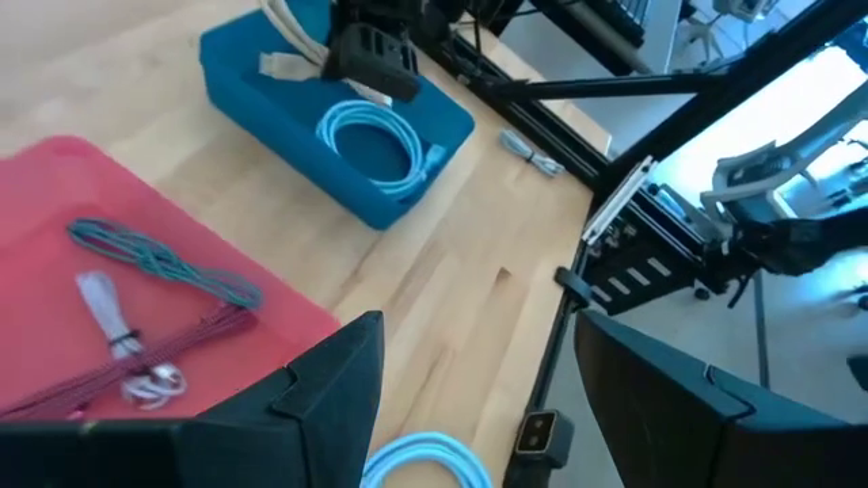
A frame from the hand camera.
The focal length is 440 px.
Moving the blue tray at x=275, y=107 the greatest distance sideways to touch a side border, which border, right or left, would it touch?
Answer:
right
Which vertical edge of the frame is not the closest one to the red tray at x=64, y=183, left or right?
Answer:
right
